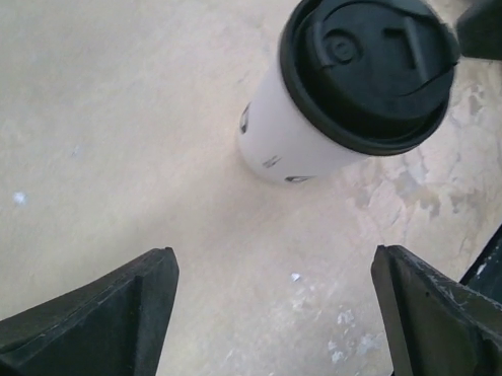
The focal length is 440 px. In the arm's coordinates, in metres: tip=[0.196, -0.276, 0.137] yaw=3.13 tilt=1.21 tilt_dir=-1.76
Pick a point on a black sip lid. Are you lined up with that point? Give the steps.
Black sip lid: pixel (370, 47)
Going straight down, the gripper lands at: (195, 289)
Offset right in the picture ≈ 0.042 m
Offset up in the picture ≈ 0.095 m
Picture right, in the arm's axes = (cos(yaw), sin(yaw)) = (cos(3.13), sin(3.13)) = (-1.000, 0.012)
Picture up, in the arm's axes = (-sin(yaw), cos(yaw)) = (-0.012, -1.000)
Move = offset right * picture right + offset up * picture up = 0.042 * (-1.000, 0.012) + 0.095 * (-0.012, -1.000) = (-0.043, -0.094) m
Target = tip + move = (0.196, -0.276) + (-0.043, -0.094) = (0.153, -0.370) m
Length of the move = sqrt((-0.043)^2 + (-0.094)^2) = 0.103 m
Lined up (within 0.02 m)? 0.103 >= 0.02, so no
